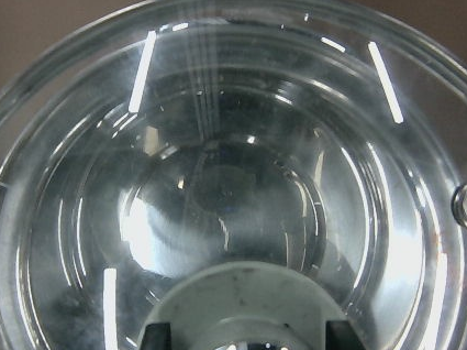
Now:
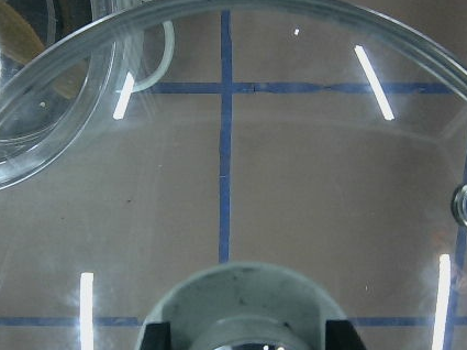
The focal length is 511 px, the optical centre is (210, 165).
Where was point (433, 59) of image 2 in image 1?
moved
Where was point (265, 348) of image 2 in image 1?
moved
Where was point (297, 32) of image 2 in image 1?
out of view
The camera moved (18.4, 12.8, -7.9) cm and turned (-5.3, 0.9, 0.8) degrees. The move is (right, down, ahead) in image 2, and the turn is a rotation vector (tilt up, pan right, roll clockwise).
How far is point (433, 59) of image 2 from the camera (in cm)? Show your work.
Same point in image 1: it moved, so can't triangulate
Estimated depth ~ 18.9 cm
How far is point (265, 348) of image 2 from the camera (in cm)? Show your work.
Same point in image 1: it moved, so can't triangulate
Estimated depth ~ 13.0 cm
